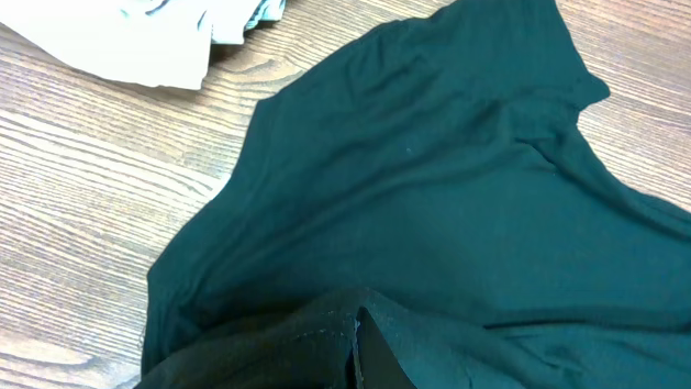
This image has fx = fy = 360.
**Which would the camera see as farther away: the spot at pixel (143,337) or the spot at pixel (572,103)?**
The spot at pixel (572,103), I'd say.

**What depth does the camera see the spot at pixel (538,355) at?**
Depth: 0.314 meters.

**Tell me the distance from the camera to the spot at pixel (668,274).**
The depth is 0.347 meters.

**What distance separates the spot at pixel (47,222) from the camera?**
The spot at pixel (47,222) sits about 0.284 meters away.

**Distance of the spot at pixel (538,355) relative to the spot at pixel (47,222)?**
approx 0.429 meters

